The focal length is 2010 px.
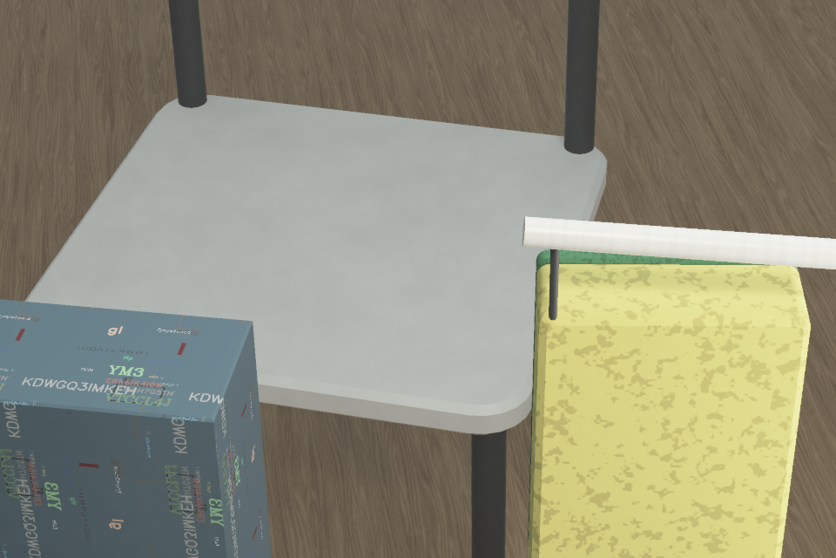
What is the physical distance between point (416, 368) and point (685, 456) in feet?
3.445

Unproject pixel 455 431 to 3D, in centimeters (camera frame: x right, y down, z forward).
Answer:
(3.0, 11.9, 156.8)

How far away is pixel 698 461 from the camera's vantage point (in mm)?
549

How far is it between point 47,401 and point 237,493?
7.1cm

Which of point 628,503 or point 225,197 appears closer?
point 628,503

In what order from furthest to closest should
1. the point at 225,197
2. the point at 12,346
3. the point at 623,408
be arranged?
the point at 225,197 → the point at 12,346 → the point at 623,408

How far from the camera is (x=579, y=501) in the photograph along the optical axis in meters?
0.558

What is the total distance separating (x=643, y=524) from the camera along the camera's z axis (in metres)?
0.562

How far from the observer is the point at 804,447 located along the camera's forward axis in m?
2.216

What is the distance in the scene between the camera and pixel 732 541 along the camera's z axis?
56.5 cm

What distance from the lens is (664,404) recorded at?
53.7 cm

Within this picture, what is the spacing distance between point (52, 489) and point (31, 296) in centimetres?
106.9

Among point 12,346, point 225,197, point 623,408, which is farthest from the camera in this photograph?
point 225,197

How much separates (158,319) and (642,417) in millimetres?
184

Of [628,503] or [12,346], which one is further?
[12,346]

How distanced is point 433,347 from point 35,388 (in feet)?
3.292

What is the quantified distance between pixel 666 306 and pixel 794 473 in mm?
1702

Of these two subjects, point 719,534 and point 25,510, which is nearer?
point 719,534

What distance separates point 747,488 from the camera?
0.554 meters

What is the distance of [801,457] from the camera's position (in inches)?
86.73

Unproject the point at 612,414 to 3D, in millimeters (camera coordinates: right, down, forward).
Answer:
(52, 36, 540)

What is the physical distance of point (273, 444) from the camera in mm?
2236

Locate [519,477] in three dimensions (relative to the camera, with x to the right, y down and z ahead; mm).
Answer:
(110, 216, 2183)
